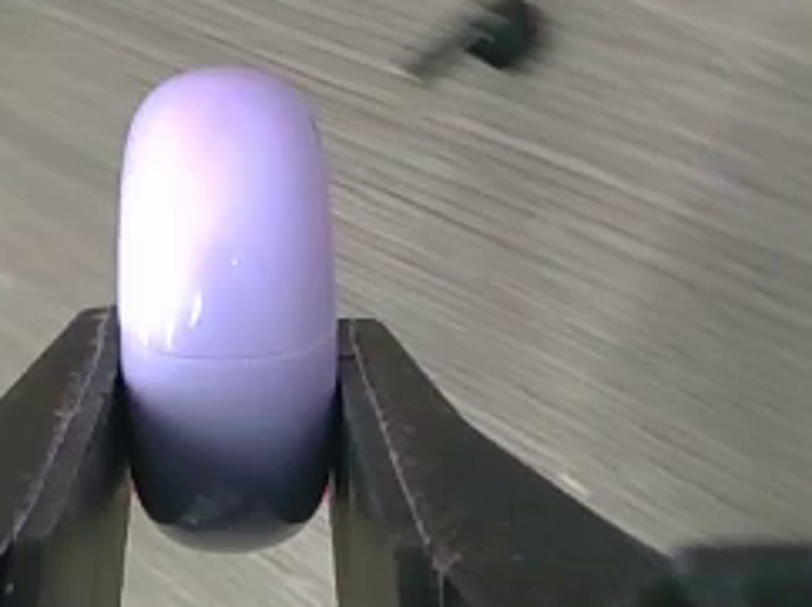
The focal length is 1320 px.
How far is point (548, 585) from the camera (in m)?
0.075
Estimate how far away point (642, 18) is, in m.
0.265
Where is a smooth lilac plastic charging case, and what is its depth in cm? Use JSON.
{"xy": [226, 276], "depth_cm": 11.5}
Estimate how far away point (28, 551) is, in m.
0.084
